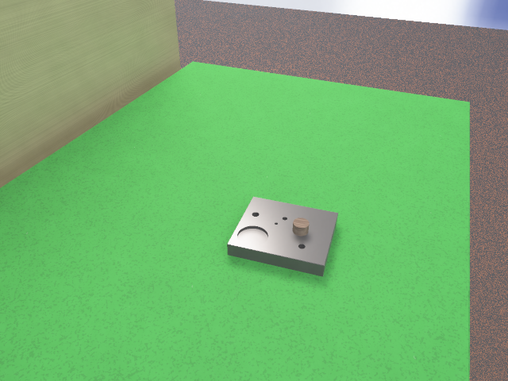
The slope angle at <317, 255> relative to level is 0 degrees.
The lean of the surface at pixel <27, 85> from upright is 0 degrees.
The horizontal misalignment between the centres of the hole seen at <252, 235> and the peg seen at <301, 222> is 7 centimeters.
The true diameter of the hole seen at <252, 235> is 4 centimeters.
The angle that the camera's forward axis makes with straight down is 55 degrees.
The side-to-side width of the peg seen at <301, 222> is 2 centimeters.
